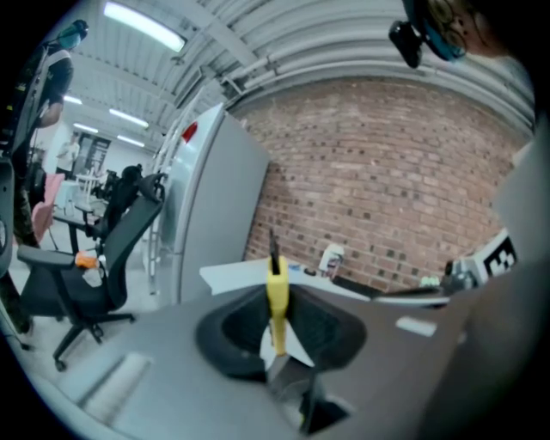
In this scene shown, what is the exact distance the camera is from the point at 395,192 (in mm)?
567

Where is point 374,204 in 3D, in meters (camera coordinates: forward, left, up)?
(0.628, -0.557, 0.085)

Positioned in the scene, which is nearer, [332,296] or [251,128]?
[332,296]

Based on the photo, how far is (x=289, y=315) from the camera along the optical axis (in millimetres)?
96

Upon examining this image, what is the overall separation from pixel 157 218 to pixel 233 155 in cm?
71.8

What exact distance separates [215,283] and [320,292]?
387 millimetres

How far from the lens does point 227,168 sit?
0.691 m

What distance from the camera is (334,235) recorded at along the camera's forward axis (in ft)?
2.389

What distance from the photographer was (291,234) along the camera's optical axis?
872 mm

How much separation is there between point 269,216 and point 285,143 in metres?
0.646

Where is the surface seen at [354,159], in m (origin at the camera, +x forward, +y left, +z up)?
(0.708, -0.501, 0.387)

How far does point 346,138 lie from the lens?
0.742 metres

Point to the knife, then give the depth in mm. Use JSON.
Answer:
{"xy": [277, 296], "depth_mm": 88}

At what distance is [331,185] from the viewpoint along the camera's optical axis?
77.3 centimetres

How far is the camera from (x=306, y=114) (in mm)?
931

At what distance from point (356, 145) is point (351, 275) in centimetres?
81.8

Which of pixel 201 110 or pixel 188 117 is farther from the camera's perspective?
pixel 201 110

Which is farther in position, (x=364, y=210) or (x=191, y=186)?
(x=364, y=210)
